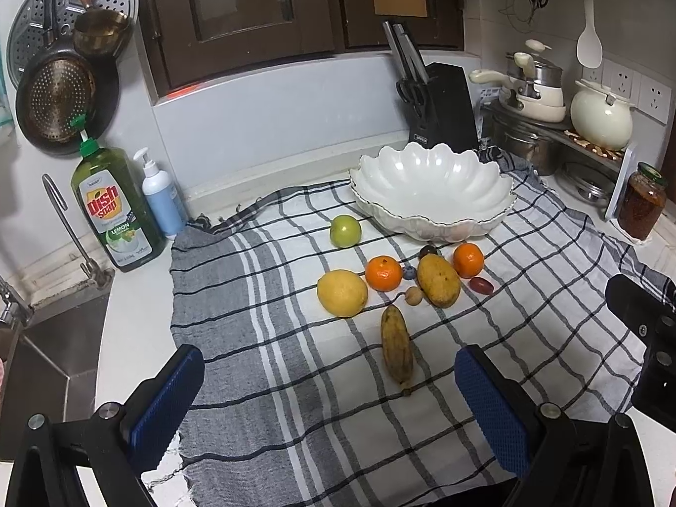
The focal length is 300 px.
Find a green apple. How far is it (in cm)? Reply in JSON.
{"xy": [345, 231], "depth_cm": 43.8}
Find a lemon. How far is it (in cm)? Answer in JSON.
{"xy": [341, 293], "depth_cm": 33.9}
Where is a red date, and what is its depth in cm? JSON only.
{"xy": [481, 285], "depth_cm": 36.1}
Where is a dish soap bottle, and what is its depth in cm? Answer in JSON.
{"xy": [110, 211], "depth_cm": 40.9}
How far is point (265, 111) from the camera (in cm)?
53.1
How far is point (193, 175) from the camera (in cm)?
55.3
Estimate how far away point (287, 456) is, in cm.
24.5
